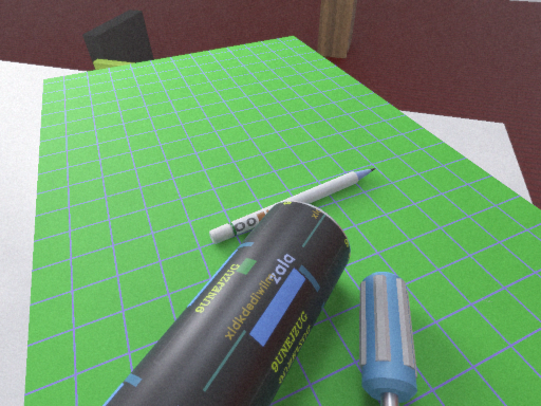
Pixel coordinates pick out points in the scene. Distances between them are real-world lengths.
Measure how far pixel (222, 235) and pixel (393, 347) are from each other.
12.0cm.
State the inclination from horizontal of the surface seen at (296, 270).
28 deg.
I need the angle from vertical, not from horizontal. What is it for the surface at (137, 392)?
67 deg.
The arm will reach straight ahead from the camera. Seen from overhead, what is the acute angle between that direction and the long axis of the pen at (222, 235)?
61 deg.
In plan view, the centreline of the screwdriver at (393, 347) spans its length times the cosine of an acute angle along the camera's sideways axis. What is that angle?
79 deg.
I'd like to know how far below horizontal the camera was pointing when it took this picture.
44 deg.
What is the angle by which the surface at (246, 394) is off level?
51 deg.
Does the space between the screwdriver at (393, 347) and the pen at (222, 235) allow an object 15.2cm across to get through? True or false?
False.
